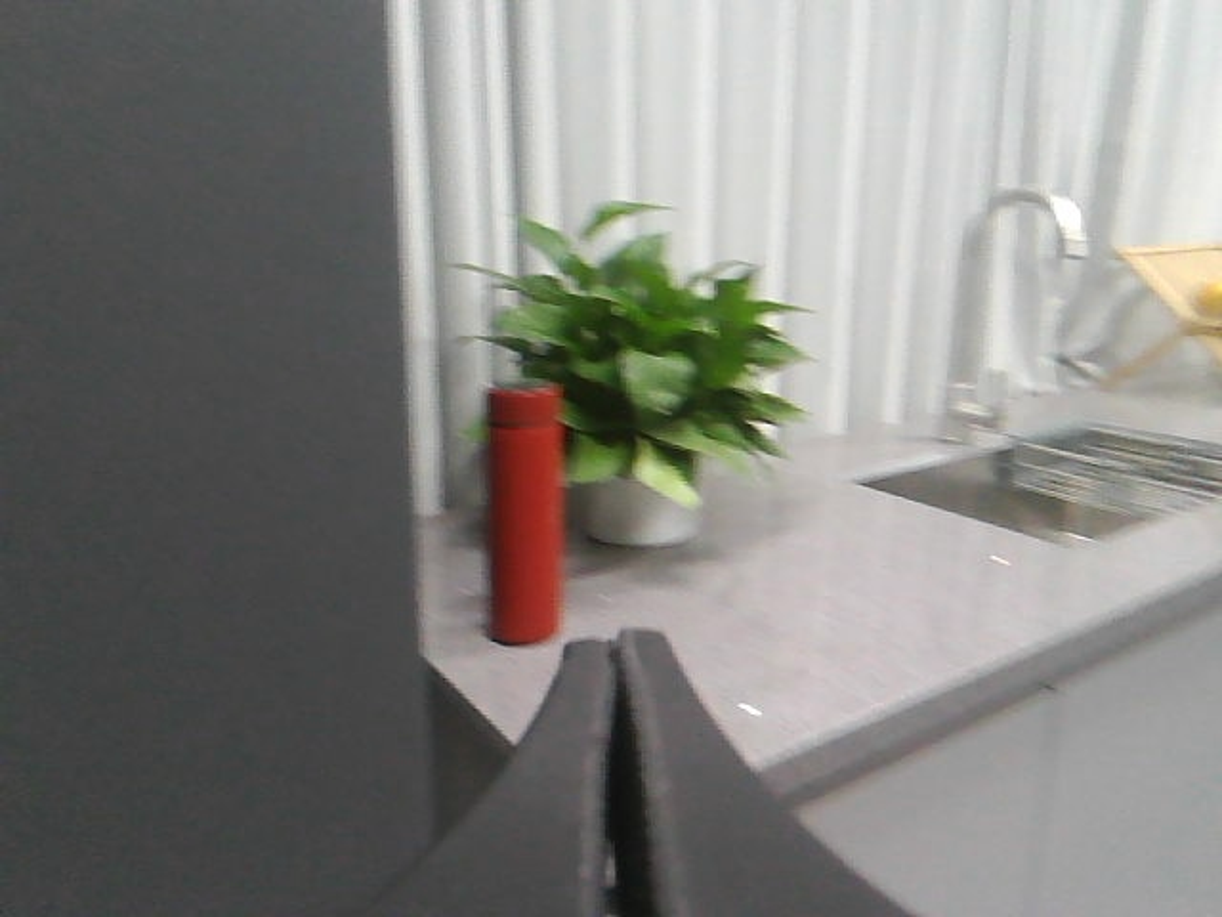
Need the red bottle's length.
1) 0.081 meters
2) 0.227 meters
3) 0.135 meters
2)

Any idea how wide the red bottle is?
1) 0.103 meters
2) 0.067 meters
3) 0.158 meters
2)

